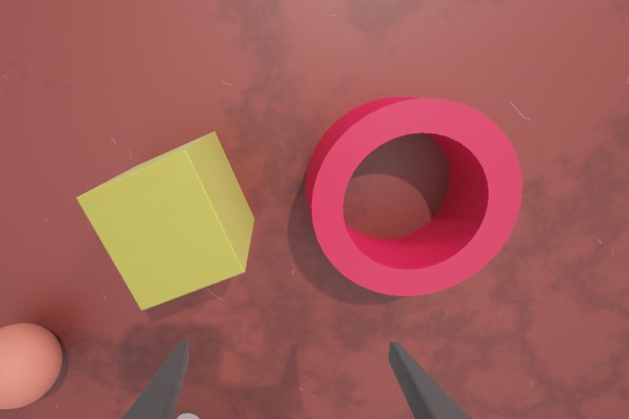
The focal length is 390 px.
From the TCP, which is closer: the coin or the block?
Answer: The block.
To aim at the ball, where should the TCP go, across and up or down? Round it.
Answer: 17 cm left, 8 cm down.
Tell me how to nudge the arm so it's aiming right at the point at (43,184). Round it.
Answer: 16 cm left, 3 cm up.
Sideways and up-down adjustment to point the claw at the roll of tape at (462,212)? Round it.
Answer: 11 cm right, 2 cm up.
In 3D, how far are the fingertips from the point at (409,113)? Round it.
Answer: 13 cm.
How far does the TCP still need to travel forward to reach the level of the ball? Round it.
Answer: 9 cm.
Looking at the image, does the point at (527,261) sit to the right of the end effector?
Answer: Yes.
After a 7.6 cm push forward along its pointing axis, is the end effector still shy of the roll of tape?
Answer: Yes.
